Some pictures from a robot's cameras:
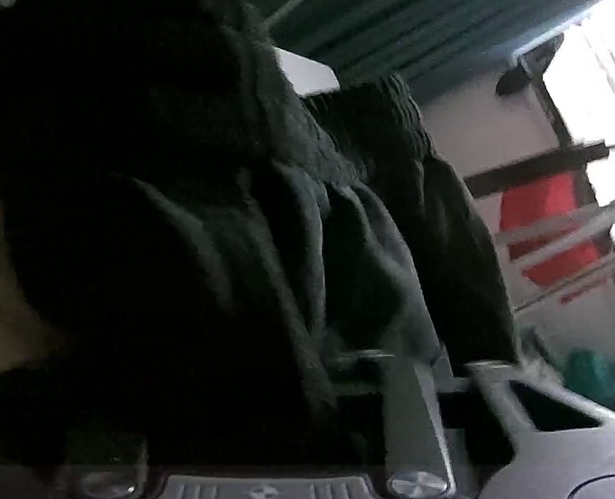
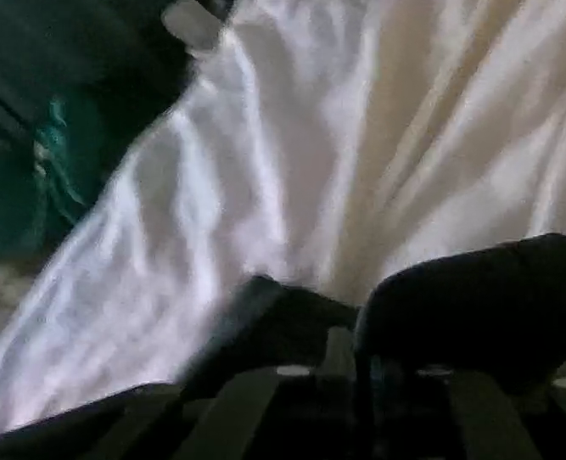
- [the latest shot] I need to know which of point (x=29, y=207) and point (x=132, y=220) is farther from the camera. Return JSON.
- {"value": "point (x=29, y=207)"}
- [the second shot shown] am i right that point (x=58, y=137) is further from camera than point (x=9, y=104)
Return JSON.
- {"value": false}
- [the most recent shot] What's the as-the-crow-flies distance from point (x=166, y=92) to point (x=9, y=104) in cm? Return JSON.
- {"value_cm": 59}
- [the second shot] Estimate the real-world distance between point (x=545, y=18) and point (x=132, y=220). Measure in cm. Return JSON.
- {"value_cm": 38}
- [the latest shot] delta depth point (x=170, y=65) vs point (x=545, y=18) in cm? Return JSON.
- {"value_cm": 109}
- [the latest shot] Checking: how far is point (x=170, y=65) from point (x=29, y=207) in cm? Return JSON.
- {"value_cm": 50}
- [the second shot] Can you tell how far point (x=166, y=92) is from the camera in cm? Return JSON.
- {"value_cm": 135}
